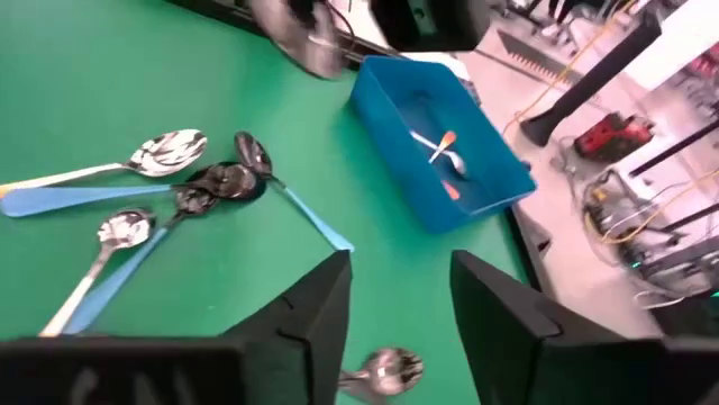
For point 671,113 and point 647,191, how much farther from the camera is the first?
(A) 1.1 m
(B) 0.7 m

A

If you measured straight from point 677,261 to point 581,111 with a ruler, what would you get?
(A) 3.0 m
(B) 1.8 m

B

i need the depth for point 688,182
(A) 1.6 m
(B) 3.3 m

B

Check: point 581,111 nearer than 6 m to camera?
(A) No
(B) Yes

B

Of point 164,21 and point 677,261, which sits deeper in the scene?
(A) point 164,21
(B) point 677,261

B

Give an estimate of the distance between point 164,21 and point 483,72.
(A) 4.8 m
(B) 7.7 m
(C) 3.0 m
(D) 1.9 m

C

